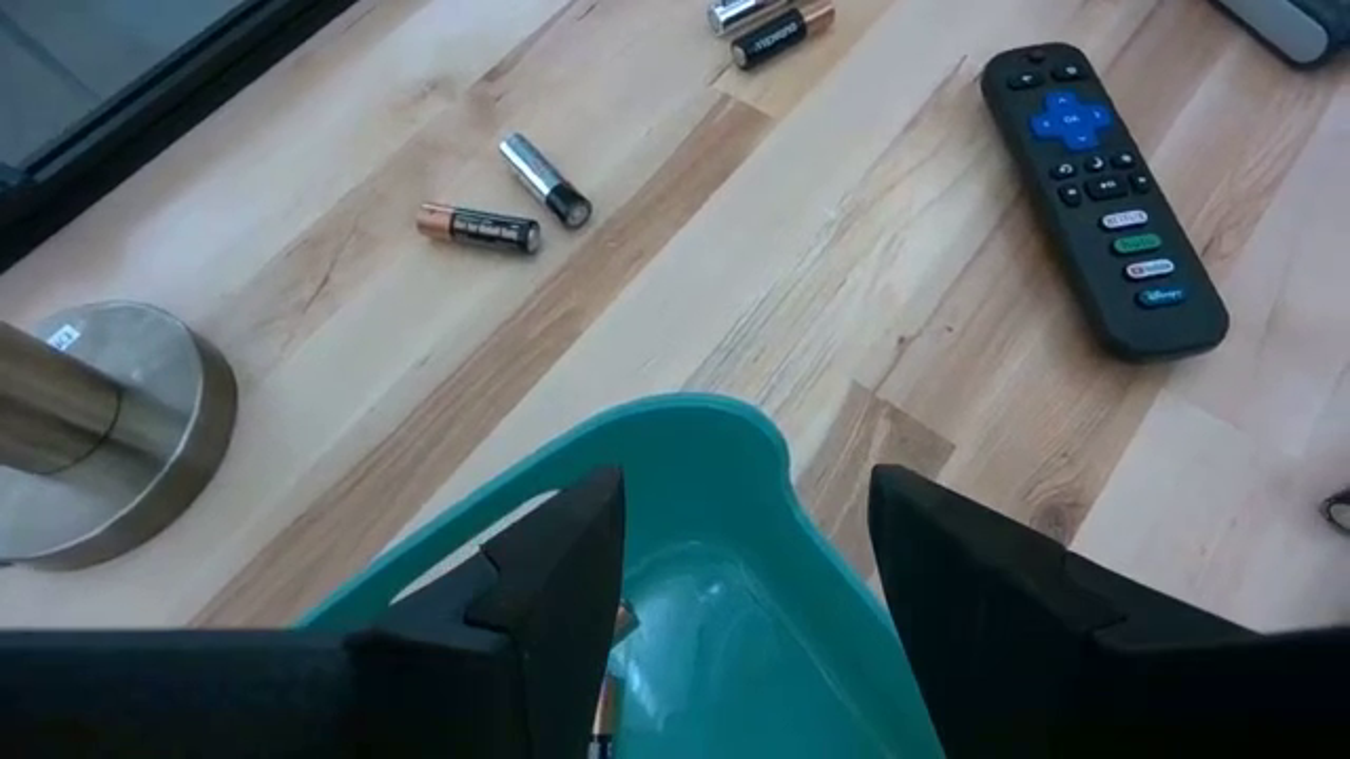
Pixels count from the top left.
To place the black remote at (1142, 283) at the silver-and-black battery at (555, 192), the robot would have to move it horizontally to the left in the image.
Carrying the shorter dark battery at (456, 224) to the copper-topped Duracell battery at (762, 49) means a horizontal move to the right in the frame.
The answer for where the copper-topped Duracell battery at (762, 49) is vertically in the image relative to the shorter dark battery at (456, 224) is up.
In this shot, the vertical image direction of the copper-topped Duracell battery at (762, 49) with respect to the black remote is up.
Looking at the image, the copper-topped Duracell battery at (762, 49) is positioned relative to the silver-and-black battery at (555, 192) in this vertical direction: up.
